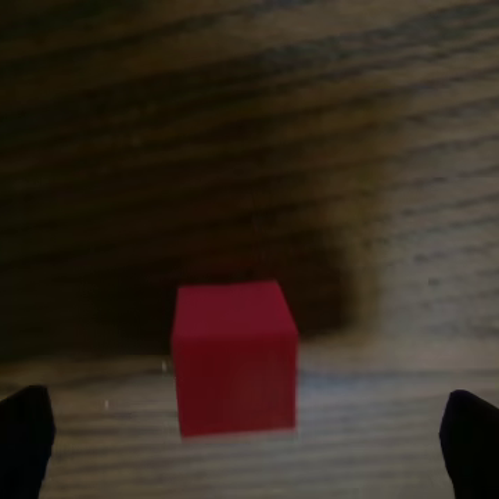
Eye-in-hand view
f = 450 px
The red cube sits 18 mm from the gripper's fingertips.
